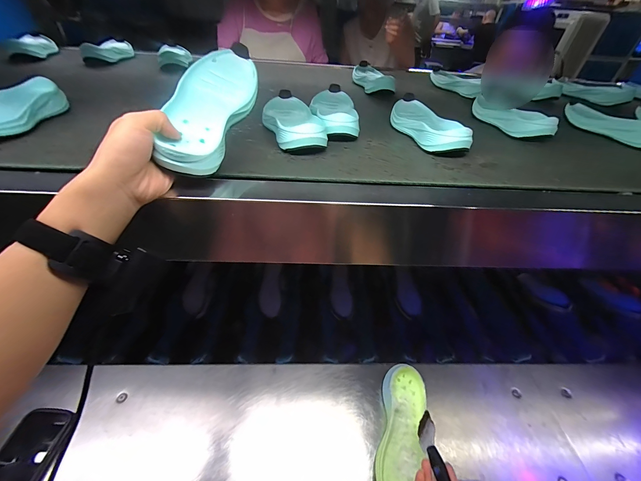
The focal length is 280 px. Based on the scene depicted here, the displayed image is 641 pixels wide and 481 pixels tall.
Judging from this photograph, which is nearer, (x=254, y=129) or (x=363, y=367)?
(x=254, y=129)

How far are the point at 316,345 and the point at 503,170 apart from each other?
53.7cm

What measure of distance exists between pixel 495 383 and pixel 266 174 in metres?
0.632

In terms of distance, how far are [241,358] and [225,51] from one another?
1.894 ft

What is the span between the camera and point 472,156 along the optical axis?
41.9 centimetres

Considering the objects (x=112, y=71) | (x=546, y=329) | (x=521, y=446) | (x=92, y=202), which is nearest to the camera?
(x=92, y=202)

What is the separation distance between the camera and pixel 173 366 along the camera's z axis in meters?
0.577

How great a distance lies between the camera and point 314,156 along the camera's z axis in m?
0.386

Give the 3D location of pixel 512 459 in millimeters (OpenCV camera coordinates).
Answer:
(343, 390, 492)

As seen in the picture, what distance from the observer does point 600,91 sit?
720mm

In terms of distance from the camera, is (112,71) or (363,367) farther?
(112,71)

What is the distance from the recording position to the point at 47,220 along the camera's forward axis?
234 millimetres

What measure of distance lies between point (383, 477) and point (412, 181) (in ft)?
1.504

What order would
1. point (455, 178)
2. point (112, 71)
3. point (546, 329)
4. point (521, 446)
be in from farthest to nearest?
point (546, 329) > point (112, 71) > point (521, 446) > point (455, 178)

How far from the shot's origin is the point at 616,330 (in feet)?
2.443

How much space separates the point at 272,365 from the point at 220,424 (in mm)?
136

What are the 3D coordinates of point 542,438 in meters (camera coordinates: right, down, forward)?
(0.415, 0.371, 0.517)

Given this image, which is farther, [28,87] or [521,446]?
[521,446]

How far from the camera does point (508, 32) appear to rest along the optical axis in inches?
40.05

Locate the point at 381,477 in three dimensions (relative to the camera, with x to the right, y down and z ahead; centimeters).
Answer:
(9.7, 37.6, 43.7)

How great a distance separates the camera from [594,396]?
0.586 meters

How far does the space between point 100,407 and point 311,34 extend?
55.03 inches

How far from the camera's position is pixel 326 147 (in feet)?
1.336
